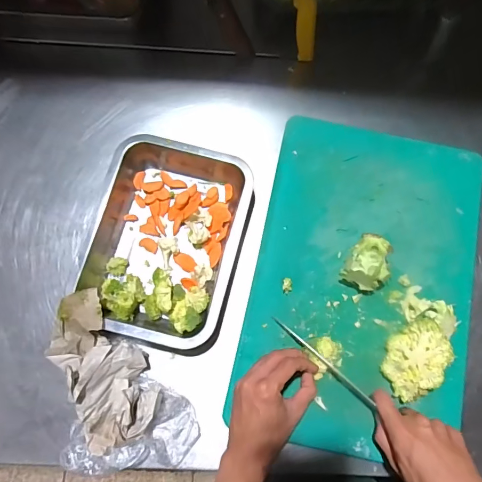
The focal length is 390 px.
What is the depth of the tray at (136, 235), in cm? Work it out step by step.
Endpoints: (192, 145), (138, 341)
Real size ≈ 27.2 cm
Apparent size = √((192 - 138)² + (341 - 145)²) = 203 px
Depth = focal length · real size / apparent size = 390 · 27.2 / 203 = 52.3 cm
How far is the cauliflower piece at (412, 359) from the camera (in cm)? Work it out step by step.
Endpoints: (386, 379), (448, 336)
Real size ≈ 9.4 cm
Apparent size = √((448 - 386)² + (379 - 336)²) = 75 px
Depth = focal length · real size / apparent size = 390 · 9.4 / 75 = 48.9 cm
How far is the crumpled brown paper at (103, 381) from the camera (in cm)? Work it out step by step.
Endpoints: (69, 294), (133, 439)
Real size ≈ 19.6 cm
Apparent size = √((133 - 69)² + (439 - 294)²) = 158 px
Depth = focal length · real size / apparent size = 390 · 19.6 / 158 = 48.4 cm
